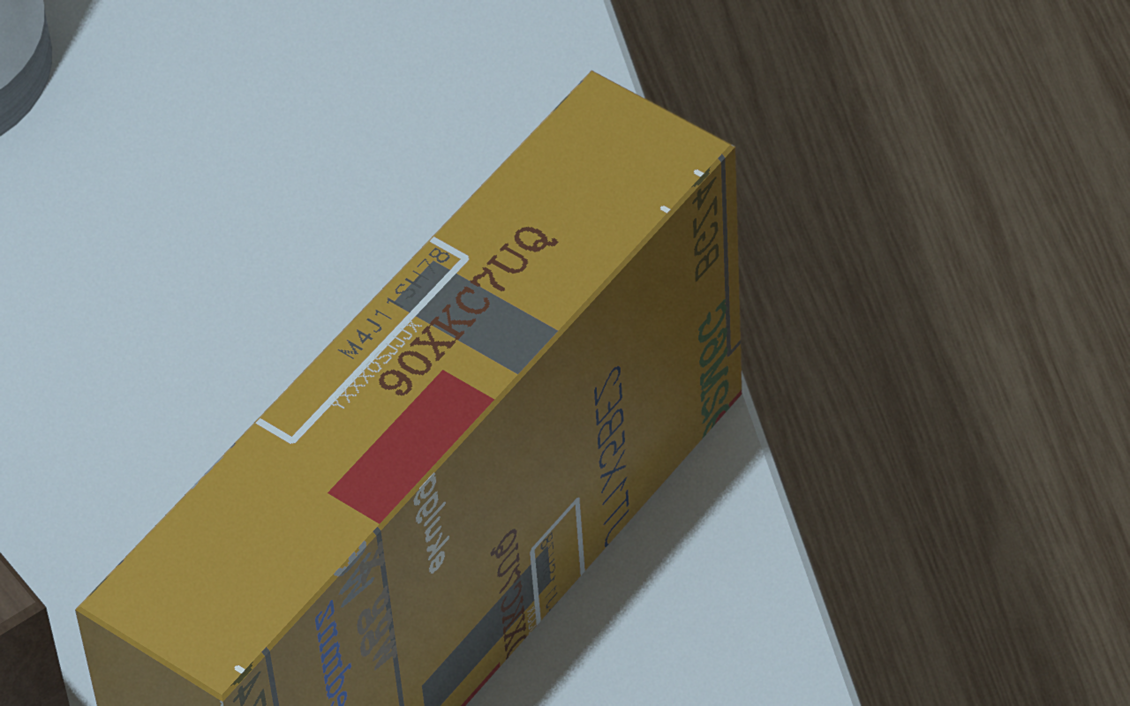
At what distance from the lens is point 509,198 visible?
97.7 centimetres

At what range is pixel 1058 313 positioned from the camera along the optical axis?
1.995 meters

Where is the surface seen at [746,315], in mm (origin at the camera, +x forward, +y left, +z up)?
(2002, -78, 16)

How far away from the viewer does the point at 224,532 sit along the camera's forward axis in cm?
92.8

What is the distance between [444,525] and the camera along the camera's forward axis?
95.2 centimetres

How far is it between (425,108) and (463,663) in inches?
6.71

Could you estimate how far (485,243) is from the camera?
0.970 m

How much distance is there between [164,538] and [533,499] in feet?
0.301

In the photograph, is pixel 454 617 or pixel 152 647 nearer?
pixel 152 647

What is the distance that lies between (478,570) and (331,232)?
0.138 meters

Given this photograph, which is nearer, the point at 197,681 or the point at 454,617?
the point at 197,681

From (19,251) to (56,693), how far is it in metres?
0.143

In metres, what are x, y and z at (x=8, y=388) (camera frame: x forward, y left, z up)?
(1.064, 0.127, -0.008)

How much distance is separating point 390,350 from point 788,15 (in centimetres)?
116.9

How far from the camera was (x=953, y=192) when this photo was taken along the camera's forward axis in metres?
2.038

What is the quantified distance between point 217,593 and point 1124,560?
1.040 m

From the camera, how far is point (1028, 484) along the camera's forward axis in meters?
1.941

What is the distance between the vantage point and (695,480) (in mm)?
1039

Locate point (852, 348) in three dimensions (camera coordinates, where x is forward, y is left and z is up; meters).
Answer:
(1.988, -0.122, 0.002)

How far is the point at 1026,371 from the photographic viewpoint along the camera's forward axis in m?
1.977
